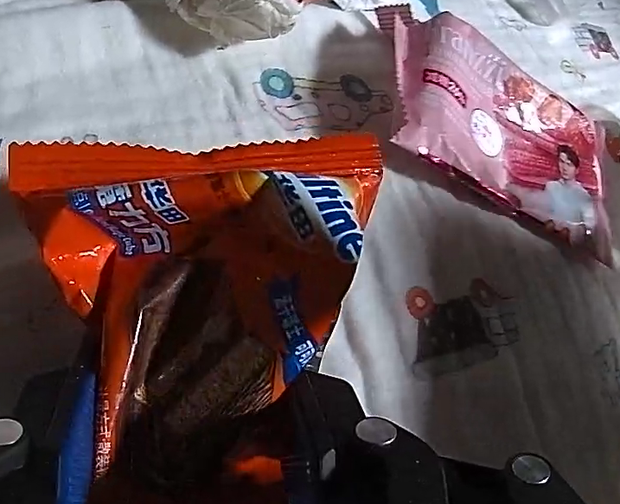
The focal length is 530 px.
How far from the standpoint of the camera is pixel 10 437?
0.069 meters

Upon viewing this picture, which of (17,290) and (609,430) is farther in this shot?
(609,430)

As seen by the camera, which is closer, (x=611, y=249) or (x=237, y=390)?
(x=237, y=390)

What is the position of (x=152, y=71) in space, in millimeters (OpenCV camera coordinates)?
(-51, -60, 163)

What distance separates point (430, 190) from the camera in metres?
0.189

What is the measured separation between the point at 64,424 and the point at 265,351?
37 mm

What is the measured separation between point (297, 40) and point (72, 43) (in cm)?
8.5

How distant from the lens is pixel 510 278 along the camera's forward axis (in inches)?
7.47

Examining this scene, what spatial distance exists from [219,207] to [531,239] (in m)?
0.151

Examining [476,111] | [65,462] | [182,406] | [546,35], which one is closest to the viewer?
[65,462]

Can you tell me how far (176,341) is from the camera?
3.74 inches

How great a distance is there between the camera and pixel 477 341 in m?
0.173

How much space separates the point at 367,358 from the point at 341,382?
2.24 inches

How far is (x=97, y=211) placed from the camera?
93mm

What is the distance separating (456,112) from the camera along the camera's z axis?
185 millimetres

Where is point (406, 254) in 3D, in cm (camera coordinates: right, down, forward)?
(3.2, 0.1, 17.4)

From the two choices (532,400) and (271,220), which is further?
(532,400)

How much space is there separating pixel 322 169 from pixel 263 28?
0.070 metres

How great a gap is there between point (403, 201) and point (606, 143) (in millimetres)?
157

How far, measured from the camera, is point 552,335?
0.189 metres

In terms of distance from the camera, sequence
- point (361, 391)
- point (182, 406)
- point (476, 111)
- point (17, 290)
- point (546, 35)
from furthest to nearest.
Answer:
point (546, 35), point (476, 111), point (361, 391), point (17, 290), point (182, 406)

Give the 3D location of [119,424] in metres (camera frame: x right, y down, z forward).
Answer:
(-0.034, 0.033, 0.091)

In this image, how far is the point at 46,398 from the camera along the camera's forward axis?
8.2 centimetres
